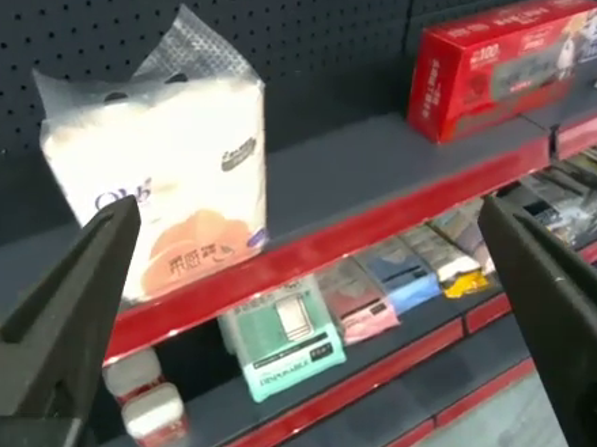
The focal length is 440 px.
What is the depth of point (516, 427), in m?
1.17
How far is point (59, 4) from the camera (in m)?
0.49
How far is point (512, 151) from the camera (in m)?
0.52
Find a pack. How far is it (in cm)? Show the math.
Pixel: (163, 181)
Endpoints: (66, 198), (264, 110)
Apparent size = sqrt((264 - 66)^2 + (198 - 110)^2) = 217 px
Real size ≈ 15.7 cm
Depth = focal length * real size / apparent size = 440 * 15.7 / 217 = 31.8 cm
